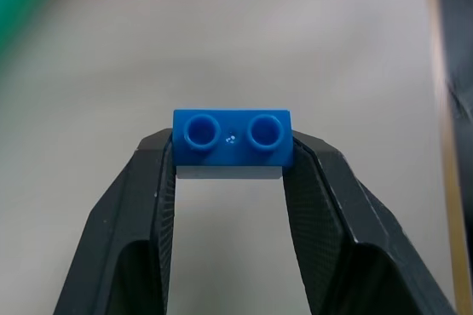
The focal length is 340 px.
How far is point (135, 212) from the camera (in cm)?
6.4
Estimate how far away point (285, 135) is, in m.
0.087
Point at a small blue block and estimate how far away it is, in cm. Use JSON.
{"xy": [209, 137], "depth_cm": 8.9}
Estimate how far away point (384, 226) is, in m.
0.061
